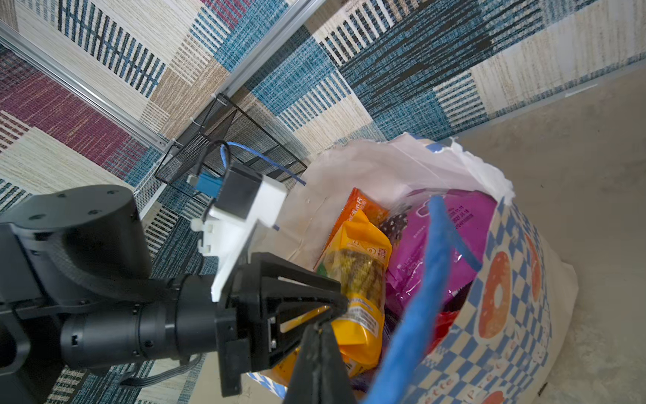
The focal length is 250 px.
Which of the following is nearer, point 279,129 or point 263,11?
point 263,11

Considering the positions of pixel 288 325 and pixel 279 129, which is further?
pixel 279 129

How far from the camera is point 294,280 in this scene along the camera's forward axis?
0.235 metres

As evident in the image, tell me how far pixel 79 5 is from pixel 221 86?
1.090ft

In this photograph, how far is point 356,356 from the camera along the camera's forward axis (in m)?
0.219

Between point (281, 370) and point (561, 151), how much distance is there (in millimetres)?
493

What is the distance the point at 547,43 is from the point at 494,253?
0.459 metres

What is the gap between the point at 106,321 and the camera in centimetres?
16.9

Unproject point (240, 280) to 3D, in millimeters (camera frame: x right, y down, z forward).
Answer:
(-65, 57, 196)

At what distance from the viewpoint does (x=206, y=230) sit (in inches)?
7.21

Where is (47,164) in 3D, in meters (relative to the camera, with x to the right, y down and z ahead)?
(-0.726, -0.093, 0.643)

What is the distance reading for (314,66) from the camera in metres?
0.544

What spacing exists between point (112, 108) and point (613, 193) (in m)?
1.133

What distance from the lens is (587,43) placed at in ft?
1.352

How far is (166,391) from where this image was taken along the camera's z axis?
28.71 inches

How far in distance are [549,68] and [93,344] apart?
27.39 inches

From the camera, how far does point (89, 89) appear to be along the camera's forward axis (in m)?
0.714

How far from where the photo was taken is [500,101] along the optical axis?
1.676 feet

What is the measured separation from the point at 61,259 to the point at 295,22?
1.460 ft

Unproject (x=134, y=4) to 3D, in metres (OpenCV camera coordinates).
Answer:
(-0.388, -0.382, 0.504)

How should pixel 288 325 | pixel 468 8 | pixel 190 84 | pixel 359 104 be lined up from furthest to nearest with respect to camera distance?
pixel 190 84 > pixel 359 104 > pixel 468 8 > pixel 288 325

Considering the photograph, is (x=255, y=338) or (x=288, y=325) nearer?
(x=255, y=338)

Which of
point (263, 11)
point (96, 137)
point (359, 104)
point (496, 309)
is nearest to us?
point (496, 309)
